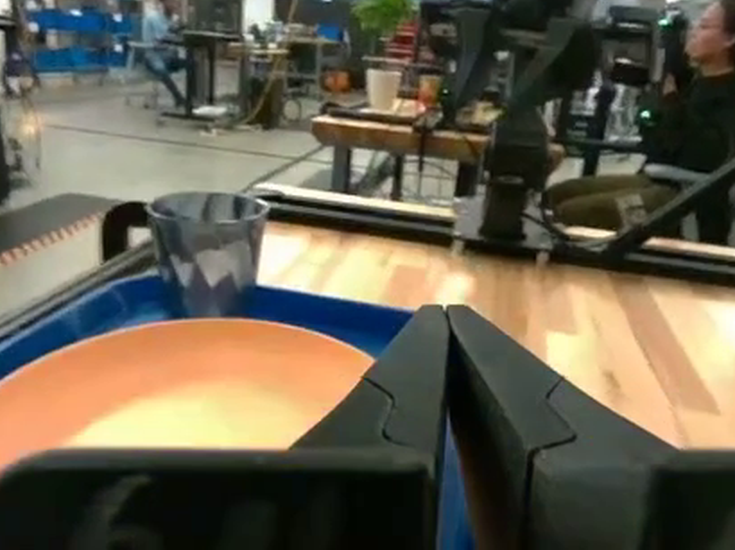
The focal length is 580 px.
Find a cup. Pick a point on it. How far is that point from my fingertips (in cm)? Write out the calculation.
Where the fingertips would meet: at (450, 334), depth ≈ 11.0 cm
Cup: at (207, 226), depth ≈ 41.9 cm
Ahead = object depth − fingertip depth = 41.9 − 11.0 = 30.9 cm
Right of the fingertips ≈ -14.7 cm
Down from the fingertips ≈ -2.4 cm
Total distance = √(ahead² + right² + down²) = √(30.9² + (-14.7)² + (-2.4)²) = 34.3 cm
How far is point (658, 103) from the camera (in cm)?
182.9
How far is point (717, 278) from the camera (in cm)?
72.6
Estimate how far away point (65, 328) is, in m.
0.415
